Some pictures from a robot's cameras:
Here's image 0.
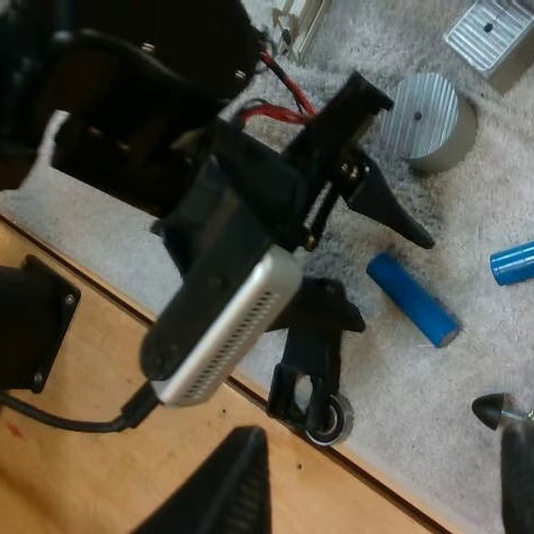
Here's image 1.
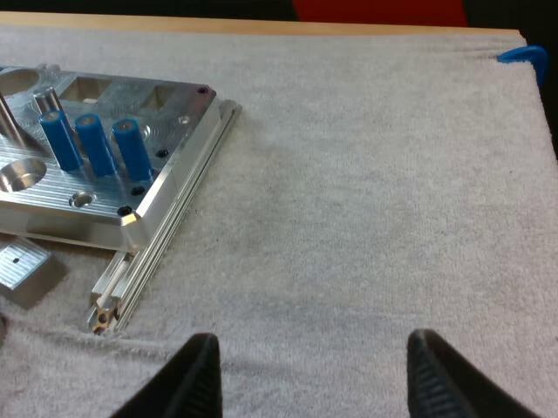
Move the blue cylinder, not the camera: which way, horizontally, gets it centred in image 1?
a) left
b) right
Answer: b)
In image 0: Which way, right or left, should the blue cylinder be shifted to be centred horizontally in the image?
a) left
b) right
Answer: a)
